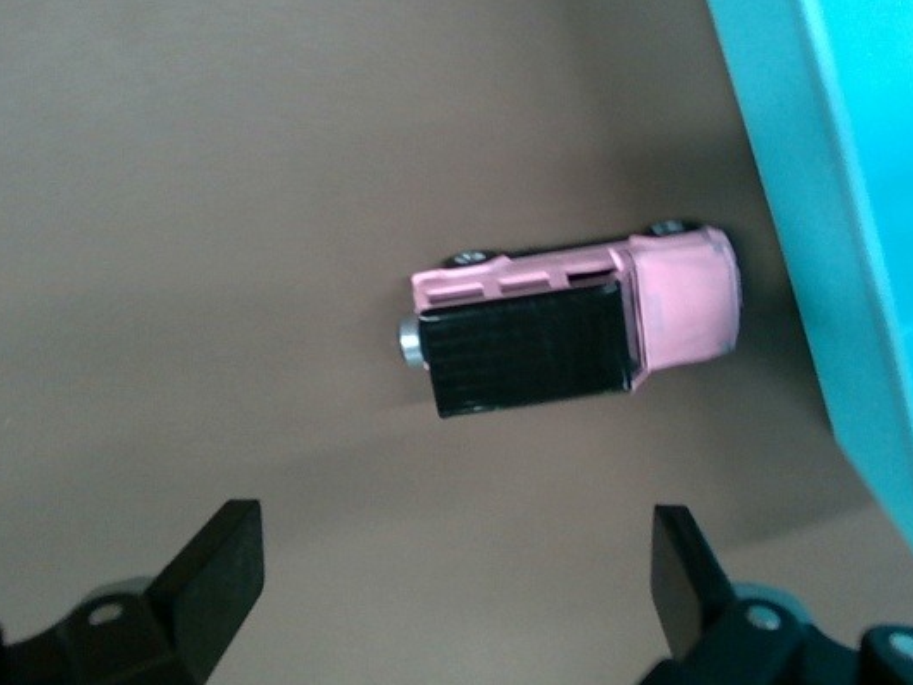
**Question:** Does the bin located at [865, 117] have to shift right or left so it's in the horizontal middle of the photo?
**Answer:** left

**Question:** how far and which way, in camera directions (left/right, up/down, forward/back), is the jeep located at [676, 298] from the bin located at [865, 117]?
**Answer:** left 0.078 m, down 0.071 m, back 0.010 m

